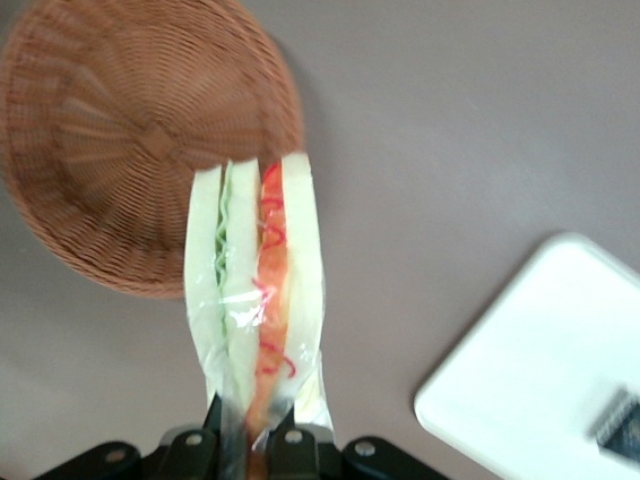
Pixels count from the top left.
How far do you reckon the point at <545, 58> is from the basket @ <118, 126>?
=> 41.1 cm
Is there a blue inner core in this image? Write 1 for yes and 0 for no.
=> 0
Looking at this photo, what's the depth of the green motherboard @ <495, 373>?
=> No green motherboard in view
